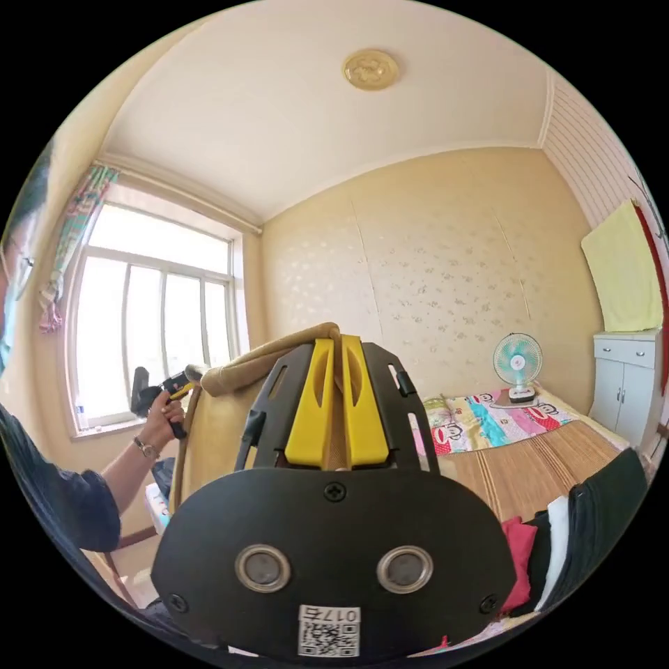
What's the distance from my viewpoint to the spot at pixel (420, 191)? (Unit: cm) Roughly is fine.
160 centimeters

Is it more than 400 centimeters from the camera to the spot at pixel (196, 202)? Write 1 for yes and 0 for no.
0

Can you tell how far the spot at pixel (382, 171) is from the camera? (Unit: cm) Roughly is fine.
177 centimeters

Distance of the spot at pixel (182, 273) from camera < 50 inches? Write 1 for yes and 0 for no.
0

